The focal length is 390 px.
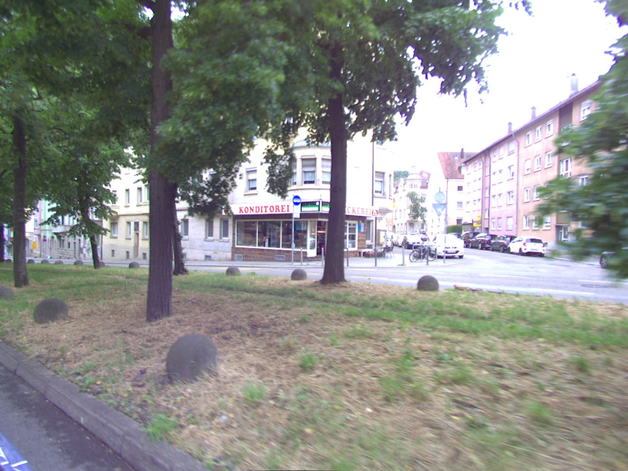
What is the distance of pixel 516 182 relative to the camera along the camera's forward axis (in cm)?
4284

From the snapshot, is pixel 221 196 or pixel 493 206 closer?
pixel 221 196

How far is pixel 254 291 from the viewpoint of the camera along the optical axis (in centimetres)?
914

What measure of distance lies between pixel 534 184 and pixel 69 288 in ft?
133

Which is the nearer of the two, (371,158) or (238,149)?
(238,149)

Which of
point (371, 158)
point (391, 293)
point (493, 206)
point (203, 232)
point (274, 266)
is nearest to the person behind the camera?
point (391, 293)

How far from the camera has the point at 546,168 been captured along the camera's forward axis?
36.6 m

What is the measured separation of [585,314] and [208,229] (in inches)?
1086

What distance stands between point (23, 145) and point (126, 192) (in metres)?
32.7

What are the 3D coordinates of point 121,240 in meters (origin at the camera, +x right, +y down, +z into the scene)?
(-20.26, 0.48, 40.41)

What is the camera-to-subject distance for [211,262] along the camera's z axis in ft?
92.4

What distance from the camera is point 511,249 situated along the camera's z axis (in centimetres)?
3258

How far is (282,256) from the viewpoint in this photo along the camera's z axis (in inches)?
969

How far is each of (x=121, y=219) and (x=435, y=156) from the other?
56837mm

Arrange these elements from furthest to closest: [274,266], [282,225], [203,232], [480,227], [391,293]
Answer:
[480,227]
[203,232]
[282,225]
[274,266]
[391,293]

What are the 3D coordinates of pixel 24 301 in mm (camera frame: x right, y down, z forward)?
(-5938, 1313, 7789)

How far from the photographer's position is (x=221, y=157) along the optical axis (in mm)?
4362

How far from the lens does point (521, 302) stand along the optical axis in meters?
7.04

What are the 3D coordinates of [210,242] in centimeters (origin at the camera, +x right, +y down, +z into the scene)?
(-801, 53, 2980)

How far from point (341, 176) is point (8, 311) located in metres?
7.29

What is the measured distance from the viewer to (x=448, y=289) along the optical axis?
9237mm

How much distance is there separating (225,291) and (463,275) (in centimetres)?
942

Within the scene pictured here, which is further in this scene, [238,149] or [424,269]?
[424,269]
